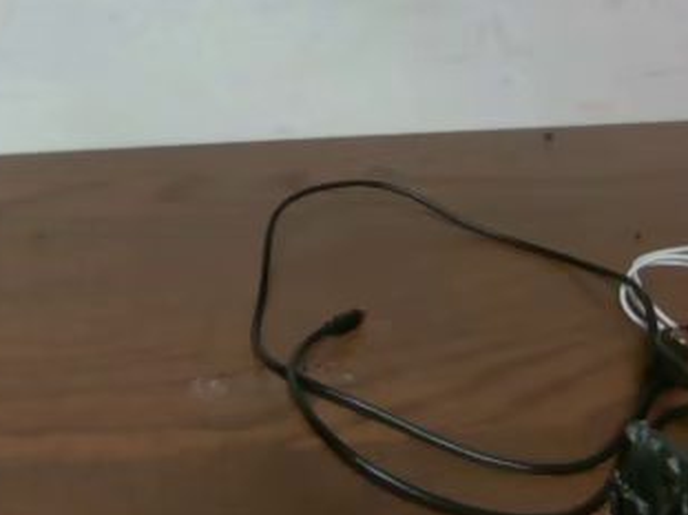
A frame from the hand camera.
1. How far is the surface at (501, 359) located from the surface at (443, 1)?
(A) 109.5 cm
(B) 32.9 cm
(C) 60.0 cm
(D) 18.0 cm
(B)
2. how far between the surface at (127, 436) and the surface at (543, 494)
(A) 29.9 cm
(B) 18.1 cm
(B)
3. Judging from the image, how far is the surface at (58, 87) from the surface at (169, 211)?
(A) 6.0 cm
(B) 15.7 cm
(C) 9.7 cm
(B)
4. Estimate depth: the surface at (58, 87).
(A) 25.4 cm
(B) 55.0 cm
(B)
